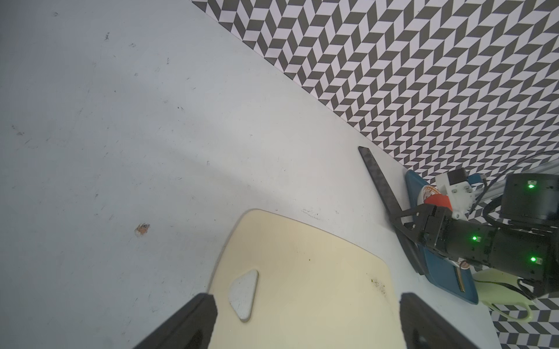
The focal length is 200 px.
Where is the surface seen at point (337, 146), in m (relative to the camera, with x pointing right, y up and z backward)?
(0.117, 0.074, -0.463)

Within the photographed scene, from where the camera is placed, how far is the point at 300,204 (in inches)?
12.40

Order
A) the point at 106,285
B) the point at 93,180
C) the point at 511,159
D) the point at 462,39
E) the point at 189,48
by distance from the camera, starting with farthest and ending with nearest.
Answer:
the point at 511,159 > the point at 462,39 > the point at 189,48 > the point at 93,180 > the point at 106,285

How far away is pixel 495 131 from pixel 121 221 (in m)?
0.809

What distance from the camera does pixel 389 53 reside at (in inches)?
16.22

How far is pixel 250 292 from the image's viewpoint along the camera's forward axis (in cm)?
21.5

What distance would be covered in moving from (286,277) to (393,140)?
20.13 inches

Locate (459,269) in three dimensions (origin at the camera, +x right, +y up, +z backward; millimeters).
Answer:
(446, -217, -506)

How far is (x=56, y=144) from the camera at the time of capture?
0.177 m

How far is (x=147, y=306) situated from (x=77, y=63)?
0.839ft

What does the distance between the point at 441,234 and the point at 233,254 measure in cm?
31.3

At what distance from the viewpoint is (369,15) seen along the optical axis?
0.371 metres

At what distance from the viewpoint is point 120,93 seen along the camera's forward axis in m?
0.228

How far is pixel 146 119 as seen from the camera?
0.232 meters

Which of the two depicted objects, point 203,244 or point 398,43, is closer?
point 203,244

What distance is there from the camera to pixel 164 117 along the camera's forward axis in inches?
9.72

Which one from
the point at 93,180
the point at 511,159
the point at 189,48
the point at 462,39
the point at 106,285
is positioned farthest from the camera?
the point at 511,159

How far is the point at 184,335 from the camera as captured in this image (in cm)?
7.4

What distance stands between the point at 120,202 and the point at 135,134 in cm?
7.7

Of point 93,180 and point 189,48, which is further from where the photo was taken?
point 189,48

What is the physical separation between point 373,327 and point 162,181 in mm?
339

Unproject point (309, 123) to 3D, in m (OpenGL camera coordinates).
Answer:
(0.049, 0.117, -0.437)
